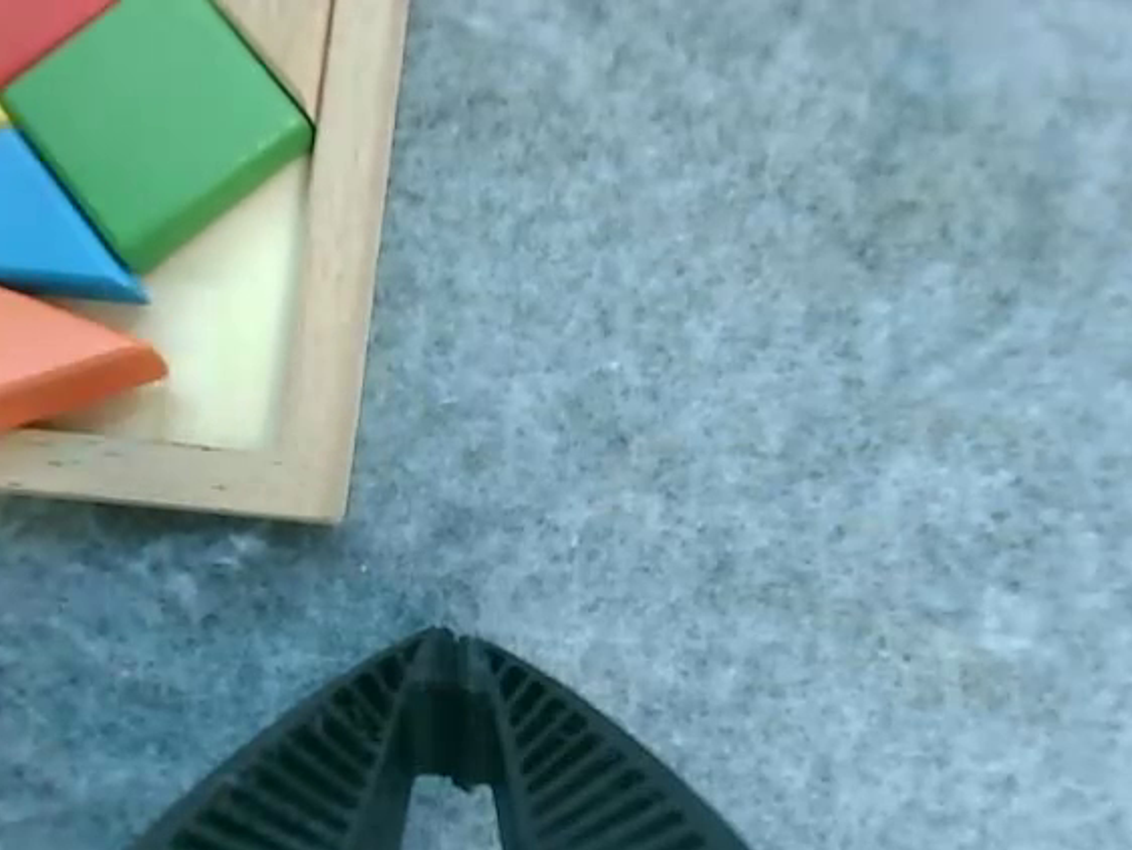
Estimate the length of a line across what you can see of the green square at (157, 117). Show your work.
True size ≈ 3.5 cm
Opposite edges: (65, 187), (250, 48)
Size in the image = sqrt((250 - 65)^2 + (187 - 48)^2) = 231 px
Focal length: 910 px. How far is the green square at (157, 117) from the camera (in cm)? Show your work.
Depth = focal length * true size / size in the image = 910 * 3.5 / 231 = 13.8 cm
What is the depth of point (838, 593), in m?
0.135
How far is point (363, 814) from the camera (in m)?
0.087
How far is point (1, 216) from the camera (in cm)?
13.7
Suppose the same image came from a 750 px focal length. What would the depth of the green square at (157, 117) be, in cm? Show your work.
Depth = focal length * true size / size in the image = 750 * 3.5 / 231 = 11.4 cm
